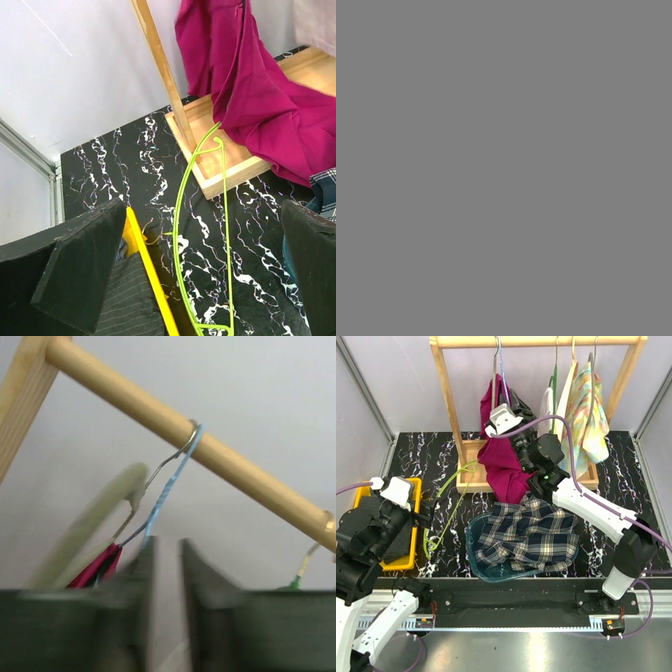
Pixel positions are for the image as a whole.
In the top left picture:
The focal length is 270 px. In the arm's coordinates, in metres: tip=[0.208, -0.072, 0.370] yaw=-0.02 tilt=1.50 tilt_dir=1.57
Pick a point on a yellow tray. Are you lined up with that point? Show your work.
Yellow tray: pixel (152, 279)
Where the gripper would land if it went straight down: (255, 314)
Offset right in the picture ~ -0.159 m
Offset up in the picture ~ 0.047 m
Picture right, in the arm's axes = (cos(yaw), sin(yaw)) = (cos(-0.02), sin(-0.02)) = (1.000, -0.020)
Picture up, in the arm's axes = (-sin(yaw), cos(yaw)) = (0.020, 1.000)
Move = offset right * picture right + offset up * picture up = -0.159 * (1.000, -0.020) + 0.047 * (0.020, 1.000) = (-0.158, 0.050) m
New position = tip + move = (0.208, -0.072) + (-0.158, 0.050) = (0.050, -0.022) m
Distance to move = sqrt((-0.158)**2 + 0.050**2) = 0.166 m
Lined up (within 0.02 m)? 0.166 >= 0.02, so no
